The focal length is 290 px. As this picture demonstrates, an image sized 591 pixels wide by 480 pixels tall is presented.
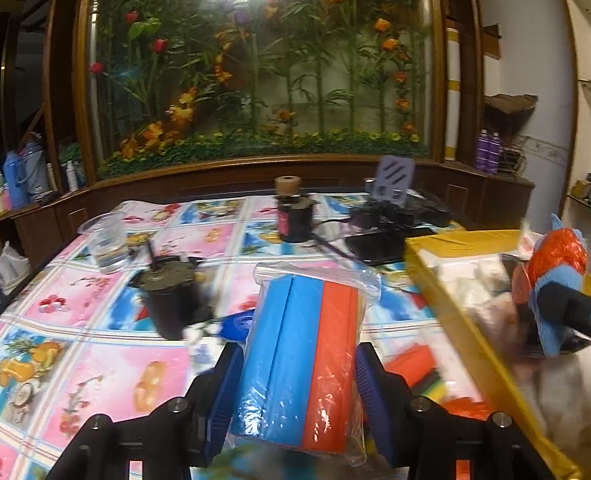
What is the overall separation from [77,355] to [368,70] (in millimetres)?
1499

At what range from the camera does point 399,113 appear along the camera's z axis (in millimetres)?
1292

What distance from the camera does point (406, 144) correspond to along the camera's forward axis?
51.35 inches

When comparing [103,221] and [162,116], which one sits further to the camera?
[162,116]

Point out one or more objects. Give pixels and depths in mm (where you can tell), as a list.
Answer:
- clear plastic cup (109, 242)
- cork stopper (287, 185): 396 mm
- black pot (171, 295): 220 mm
- grey slotted card (394, 179): 416 mm

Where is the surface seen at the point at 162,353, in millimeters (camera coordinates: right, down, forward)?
(-123, 100, 224)

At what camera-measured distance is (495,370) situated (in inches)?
5.76

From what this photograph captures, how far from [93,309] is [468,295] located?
419mm

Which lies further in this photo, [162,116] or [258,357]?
[162,116]

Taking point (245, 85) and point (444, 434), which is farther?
point (245, 85)

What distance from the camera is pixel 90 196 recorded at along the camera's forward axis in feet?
3.973

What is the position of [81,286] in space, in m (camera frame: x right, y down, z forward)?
(-0.312, 0.056, 0.323)

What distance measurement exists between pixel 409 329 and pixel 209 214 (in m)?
0.437

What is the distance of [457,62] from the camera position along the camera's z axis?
118.4 centimetres

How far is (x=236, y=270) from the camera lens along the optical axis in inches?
13.78

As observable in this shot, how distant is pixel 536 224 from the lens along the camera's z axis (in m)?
1.181

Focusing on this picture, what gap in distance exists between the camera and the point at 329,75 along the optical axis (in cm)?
120.7

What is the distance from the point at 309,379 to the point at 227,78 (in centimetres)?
136.1
